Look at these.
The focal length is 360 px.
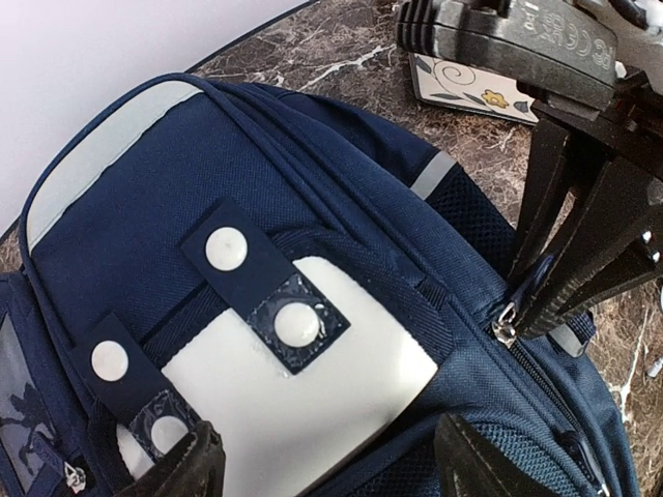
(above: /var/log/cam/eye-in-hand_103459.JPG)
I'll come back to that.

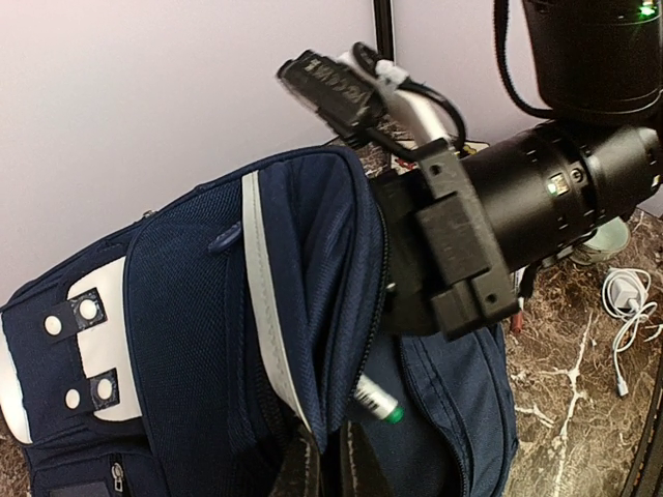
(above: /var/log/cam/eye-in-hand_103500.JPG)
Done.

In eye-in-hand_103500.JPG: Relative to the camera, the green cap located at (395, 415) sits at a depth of 6.5 inches.
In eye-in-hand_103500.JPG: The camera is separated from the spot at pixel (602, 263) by 16.1 inches.
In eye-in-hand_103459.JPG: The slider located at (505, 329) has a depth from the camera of 5.0 inches.
